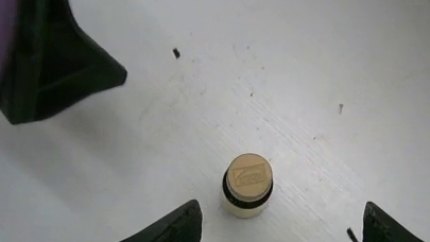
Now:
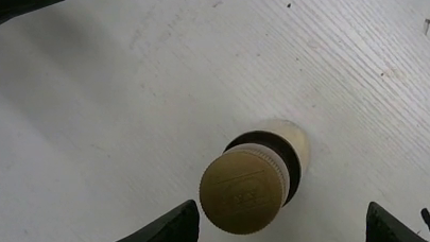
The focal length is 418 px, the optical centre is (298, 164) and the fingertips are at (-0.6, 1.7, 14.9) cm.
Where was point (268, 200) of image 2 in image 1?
[263, 186]
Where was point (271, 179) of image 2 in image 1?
[266, 171]
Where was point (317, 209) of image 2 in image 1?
[274, 232]
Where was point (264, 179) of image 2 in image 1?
[263, 169]
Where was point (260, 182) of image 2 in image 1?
[261, 170]
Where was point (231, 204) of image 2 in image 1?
[243, 183]
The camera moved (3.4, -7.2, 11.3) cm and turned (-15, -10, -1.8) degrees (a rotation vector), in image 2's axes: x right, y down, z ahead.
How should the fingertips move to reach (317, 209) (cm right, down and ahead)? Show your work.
Match in image 1: (274, 232)
Lens distortion: small
Without the rotation = (274, 232) rotated by (15, 10, 1.8) degrees = (347, 122)
Shift in y = 122 - 209 = -87 px
Pixels from centre = 122 - 164 = -42 px
Depth = (focal length * move down - pixels from centre * move ahead) / shift = (418 * (-7.2) - (-42) * 11.3) / (-87) = (-3009.6 - (-474.6)) / (-87) = -2535 / (-87) = 29.1 cm
Right of the camera = (x - centre x) * depth / focal length = (317 - 298) * 29.1 / 418 = 1.3 cm
Down from the camera = (y - centre y) * depth / focal length = (209 - 164) * 29.1 / 418 = 3.1 cm
Offset = (right, down, depth) - fingertips = (1.3, 3.1, 29.1) - (-0.6, 1.7, 14.9) = (1.9, 1.4, 14.2) cm
Between the fingers? no
